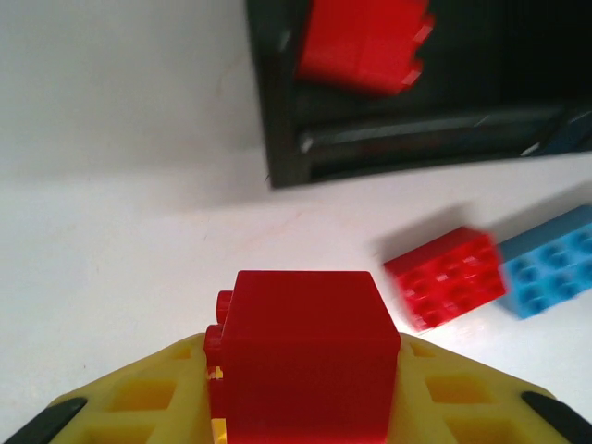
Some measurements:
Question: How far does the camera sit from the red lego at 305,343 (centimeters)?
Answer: 7.0

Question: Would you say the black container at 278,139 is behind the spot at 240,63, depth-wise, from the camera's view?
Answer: Nope.

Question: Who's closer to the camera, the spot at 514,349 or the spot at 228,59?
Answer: spot at 228,59

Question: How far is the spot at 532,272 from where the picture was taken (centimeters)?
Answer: 16.5

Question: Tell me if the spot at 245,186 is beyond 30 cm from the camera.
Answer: Nope.

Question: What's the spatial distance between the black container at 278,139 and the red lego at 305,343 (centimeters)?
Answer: 6.5

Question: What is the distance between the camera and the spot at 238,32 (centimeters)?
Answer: 15.3

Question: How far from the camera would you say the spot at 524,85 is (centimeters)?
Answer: 15.3

